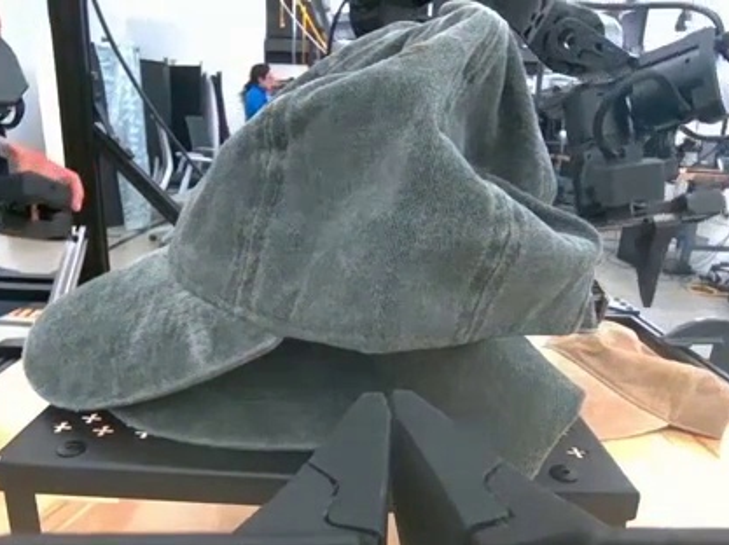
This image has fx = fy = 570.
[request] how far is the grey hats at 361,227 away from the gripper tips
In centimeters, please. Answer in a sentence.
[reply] The gap from the gripper tips to the grey hats at 361,227 is around 6.0 centimeters.
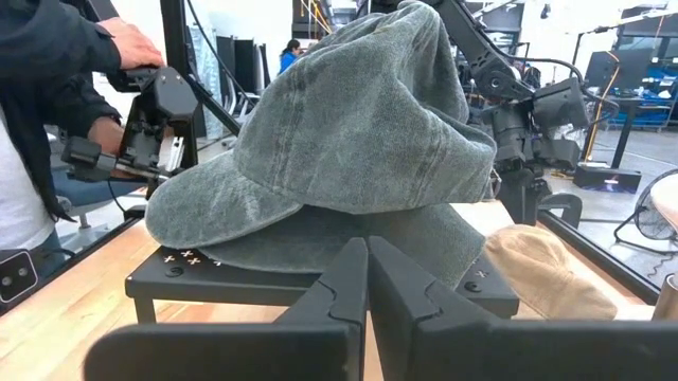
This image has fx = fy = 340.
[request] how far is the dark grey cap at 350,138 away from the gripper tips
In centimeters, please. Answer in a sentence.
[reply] The gap from the gripper tips to the dark grey cap at 350,138 is around 6.7 centimeters.
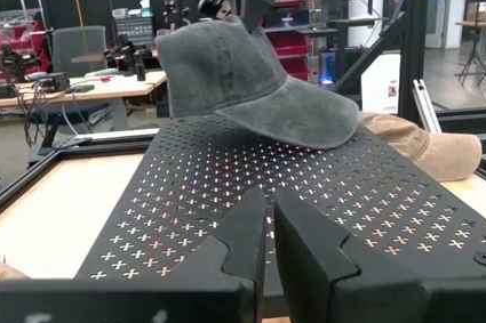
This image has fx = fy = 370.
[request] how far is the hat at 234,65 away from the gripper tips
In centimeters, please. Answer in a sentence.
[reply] The gap from the gripper tips to the hat at 234,65 is around 21.5 centimeters.
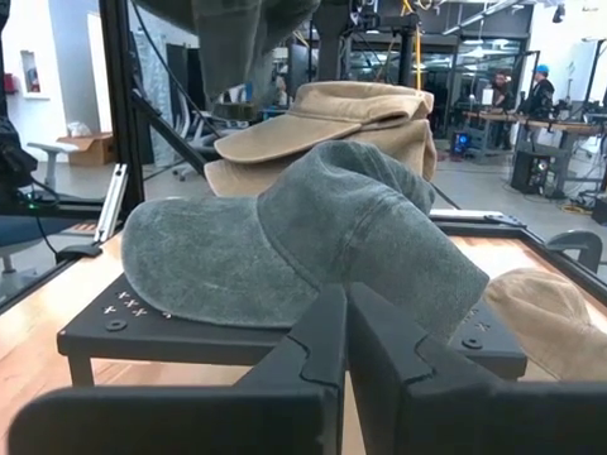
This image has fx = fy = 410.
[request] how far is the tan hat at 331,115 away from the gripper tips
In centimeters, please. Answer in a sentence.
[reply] The gap from the gripper tips to the tan hat at 331,115 is around 25.9 centimeters.
